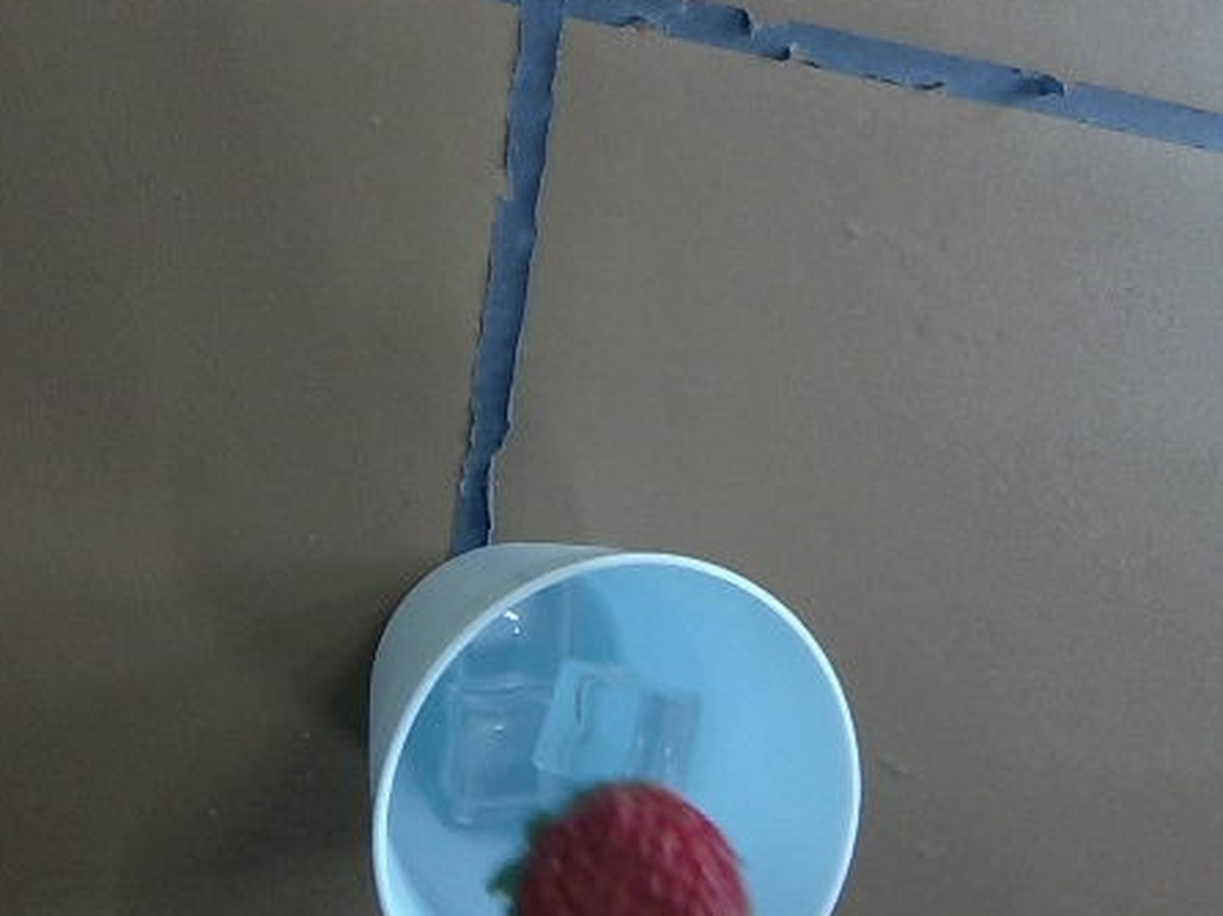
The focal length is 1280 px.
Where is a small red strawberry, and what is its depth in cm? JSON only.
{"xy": [629, 884], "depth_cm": 15.8}
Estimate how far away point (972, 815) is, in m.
0.301
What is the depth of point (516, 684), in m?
0.258
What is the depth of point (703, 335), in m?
0.285
